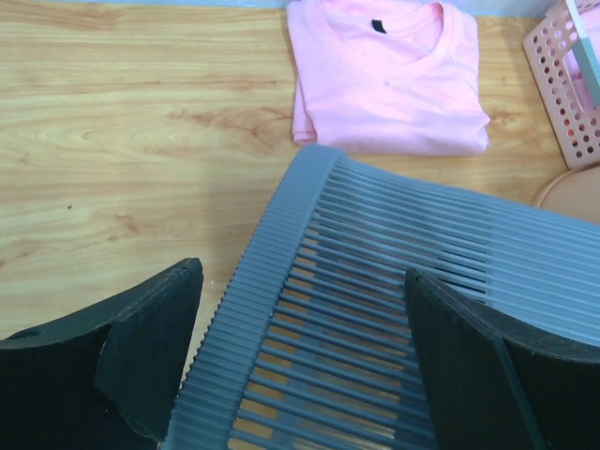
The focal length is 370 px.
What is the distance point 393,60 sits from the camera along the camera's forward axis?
0.424 metres

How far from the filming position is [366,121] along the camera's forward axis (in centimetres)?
39.6

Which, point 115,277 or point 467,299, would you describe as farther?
point 115,277

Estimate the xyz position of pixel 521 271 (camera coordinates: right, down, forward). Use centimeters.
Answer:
(12.5, 2.5, 21.0)

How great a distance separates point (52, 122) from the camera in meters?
0.356

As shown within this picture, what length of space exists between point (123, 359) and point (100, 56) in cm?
39.7

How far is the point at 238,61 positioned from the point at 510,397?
418 millimetres

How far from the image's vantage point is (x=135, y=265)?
0.349m

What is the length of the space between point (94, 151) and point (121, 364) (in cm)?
33.9

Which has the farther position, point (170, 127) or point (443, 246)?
point (170, 127)

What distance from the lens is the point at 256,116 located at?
40.1 centimetres

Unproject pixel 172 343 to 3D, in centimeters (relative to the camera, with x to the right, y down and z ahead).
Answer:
(-4.3, 3.7, 11.6)

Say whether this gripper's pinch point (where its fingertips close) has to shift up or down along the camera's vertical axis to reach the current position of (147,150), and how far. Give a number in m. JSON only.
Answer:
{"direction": "up", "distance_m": 0.098}

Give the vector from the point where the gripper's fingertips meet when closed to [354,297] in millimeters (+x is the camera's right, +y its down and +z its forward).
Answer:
(24, 14, 25)

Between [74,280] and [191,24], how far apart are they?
0.973 feet

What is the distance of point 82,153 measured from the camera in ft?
1.171

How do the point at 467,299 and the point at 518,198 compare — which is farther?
the point at 518,198

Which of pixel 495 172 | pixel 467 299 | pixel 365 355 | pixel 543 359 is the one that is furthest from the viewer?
pixel 495 172

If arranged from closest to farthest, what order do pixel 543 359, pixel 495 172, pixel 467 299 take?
pixel 543 359, pixel 467 299, pixel 495 172

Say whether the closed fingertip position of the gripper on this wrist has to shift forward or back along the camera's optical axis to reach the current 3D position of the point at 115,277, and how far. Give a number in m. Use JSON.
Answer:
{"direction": "forward", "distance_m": 0.195}

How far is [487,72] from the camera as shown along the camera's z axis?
0.479 m

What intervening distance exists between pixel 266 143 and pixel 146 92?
13.5 cm

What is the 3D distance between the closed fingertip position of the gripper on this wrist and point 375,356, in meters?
0.052

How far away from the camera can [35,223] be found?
1.107ft

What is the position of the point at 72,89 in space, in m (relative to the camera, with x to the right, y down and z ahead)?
(-0.236, -0.140, 0.365)

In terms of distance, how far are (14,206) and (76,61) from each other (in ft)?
0.522

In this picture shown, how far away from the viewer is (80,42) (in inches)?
14.75
